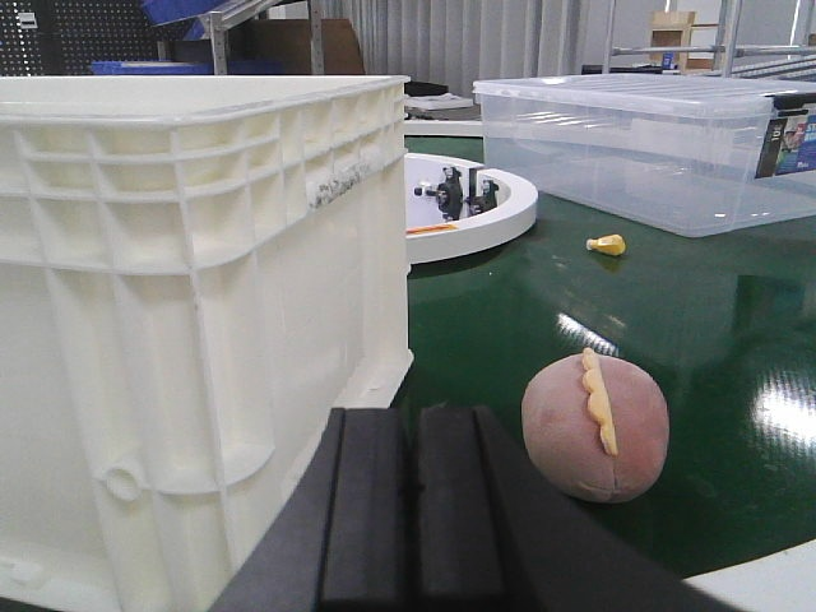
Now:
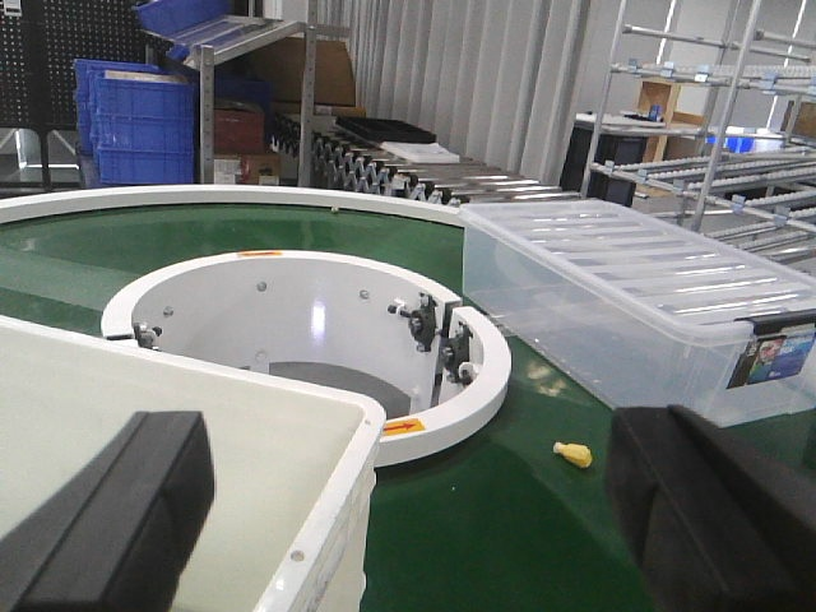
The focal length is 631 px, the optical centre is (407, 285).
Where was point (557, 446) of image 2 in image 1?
[590, 242]
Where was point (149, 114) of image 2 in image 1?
hidden
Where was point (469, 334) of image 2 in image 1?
[495, 187]
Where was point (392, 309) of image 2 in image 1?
[418, 191]
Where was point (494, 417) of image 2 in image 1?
[526, 232]
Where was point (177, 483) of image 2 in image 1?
on the gripper
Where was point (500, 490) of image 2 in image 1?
[537, 271]
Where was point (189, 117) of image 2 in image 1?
hidden
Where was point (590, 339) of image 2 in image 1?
[615, 160]
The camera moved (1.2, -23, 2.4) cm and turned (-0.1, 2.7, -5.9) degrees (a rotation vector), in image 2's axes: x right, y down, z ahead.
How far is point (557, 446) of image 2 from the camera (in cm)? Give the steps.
In image 1: (590, 242)
Lens distortion: small
Corrected for the turn = (590, 242) rotated by (0.1, -2.7, 5.9) degrees = (562, 259)
Disparity in y = 259 − 446 = -187 px
Pixels from centre = 259 − 285 = -26 px
Depth = (focal length × move down − pixels from centre × move ahead) ÷ disparity = (631 × (-23) − (-26) × 2.4) ÷ (-187) = (-14513 − (-62.4)) ÷ (-187) = -14450.6 ÷ (-187) = 77.3 cm
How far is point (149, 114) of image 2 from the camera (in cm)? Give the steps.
In image 1: hidden, so can't triangulate
Depth ≈ 299.3 cm
